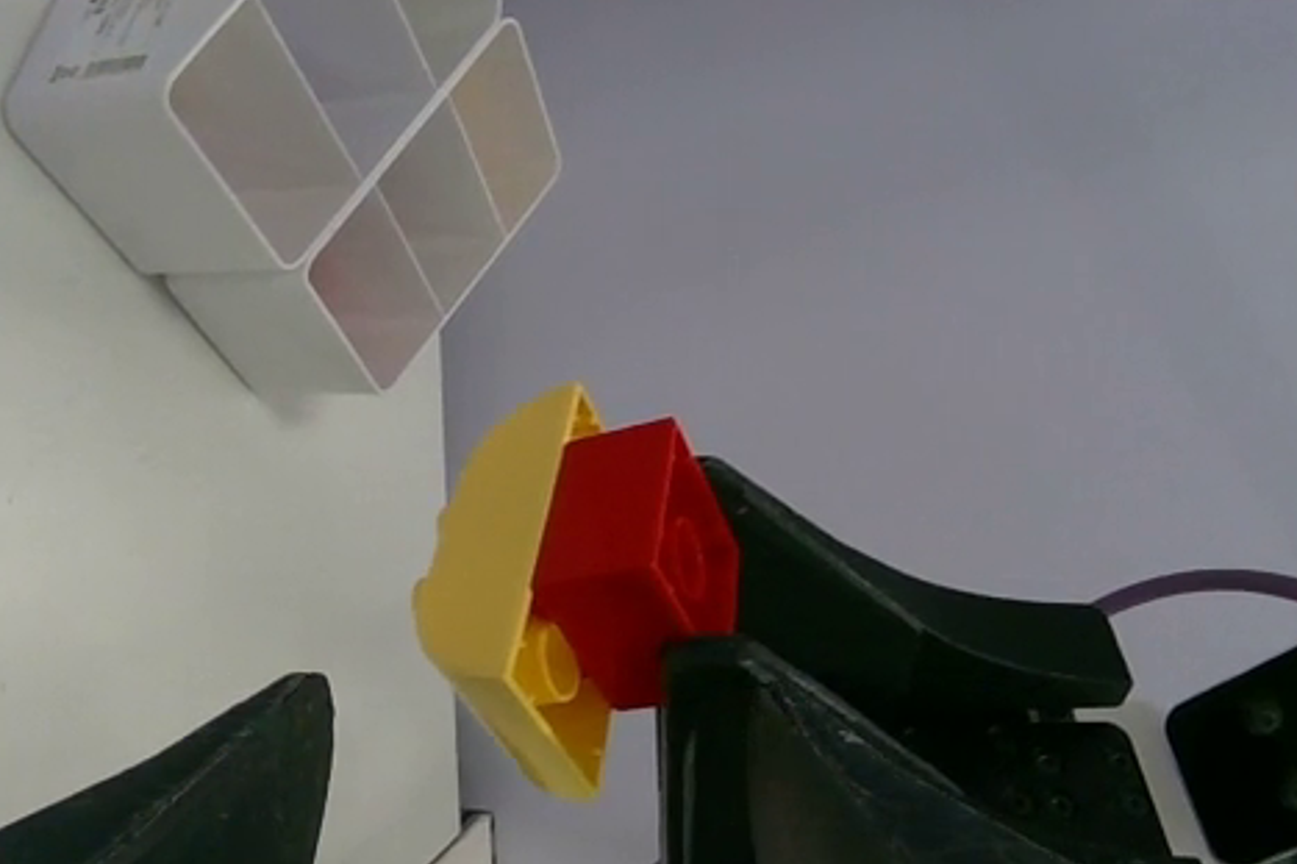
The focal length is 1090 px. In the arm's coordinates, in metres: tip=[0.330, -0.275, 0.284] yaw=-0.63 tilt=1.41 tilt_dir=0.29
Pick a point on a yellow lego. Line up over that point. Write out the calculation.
Yellow lego: pixel (506, 657)
Going straight down, the gripper lands at: (522, 697)
Error right in the picture ≈ -0.003 m
Error up in the picture ≈ 0.006 m
Picture right, in the arm's axes = (cos(yaw), sin(yaw)) = (cos(-0.63), sin(-0.63)) = (0.808, -0.589)
Picture up, in the arm's axes = (-sin(yaw), cos(yaw)) = (0.589, 0.808)
Move = error right × picture right + error up × picture up = -0.003 × (0.808, -0.589) + 0.006 × (0.589, 0.808) = (0.001, 0.007) m
New position = tip + move = (0.330, -0.275) + (0.001, 0.007) = (0.331, -0.268) m
Distance to move = √(0.001² + 0.007²) = 0.007 m
Lined up already (within 0.02 m)? 0.007 < 0.02, so yes
